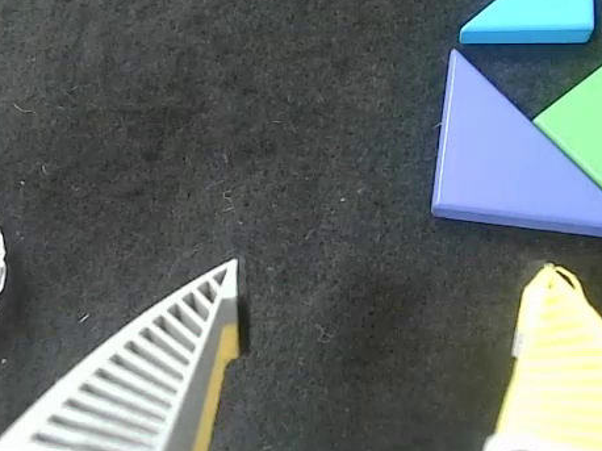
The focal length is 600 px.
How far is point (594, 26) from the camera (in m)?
0.165
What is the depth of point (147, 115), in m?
0.187
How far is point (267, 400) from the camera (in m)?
0.150
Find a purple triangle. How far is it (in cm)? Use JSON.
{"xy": [502, 174], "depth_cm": 14.7}
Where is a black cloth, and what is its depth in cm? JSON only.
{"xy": [178, 65], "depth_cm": 19.1}
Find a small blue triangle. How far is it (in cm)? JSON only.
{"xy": [548, 8], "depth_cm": 16.1}
